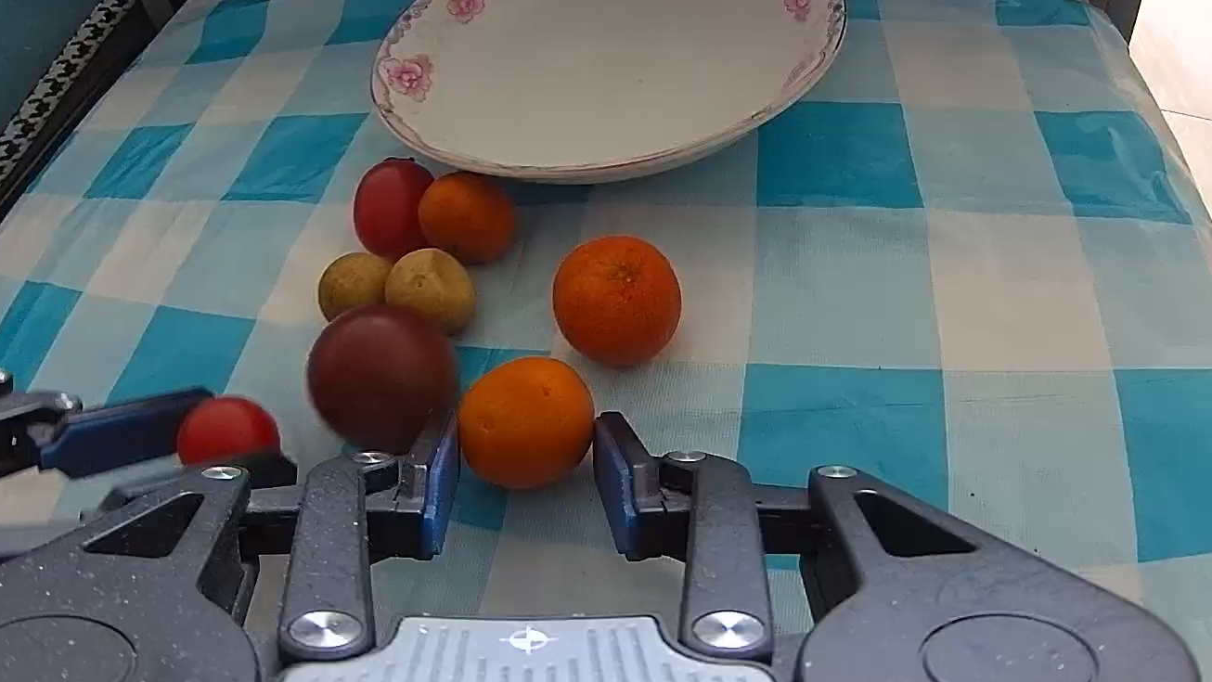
A person stands in front of the camera, facing it. Which of their hands, left or right, is nearer to the red tomato at column 387, row 199?
Answer:
right
Is there more horizontal room between the red tomato at column 387, row 199 and the right edge of the photo than between it and the left edge?
Answer:
yes
Which of the lighter orange fruit at column 526, row 417 or the red tomato at column 387, row 199 could the wrist camera touch with a shorter straight move?
Answer:
the lighter orange fruit
